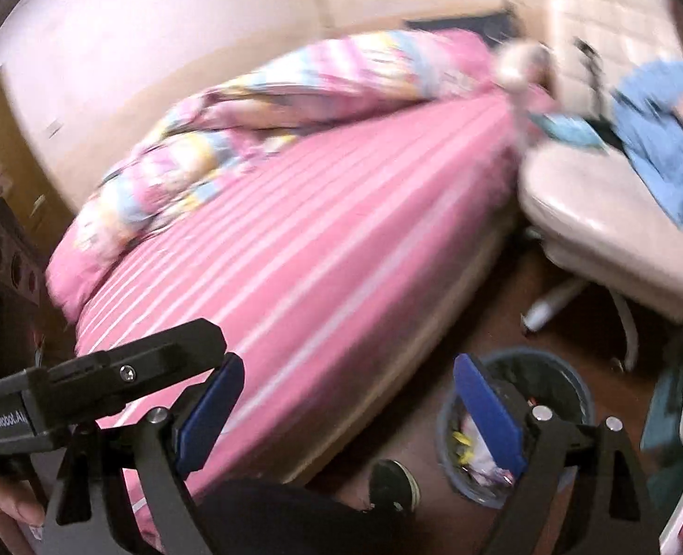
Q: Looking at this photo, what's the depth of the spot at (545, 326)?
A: ~67.6cm
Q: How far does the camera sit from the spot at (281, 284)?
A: ~40.1cm
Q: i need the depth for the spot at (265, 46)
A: ~157.6cm
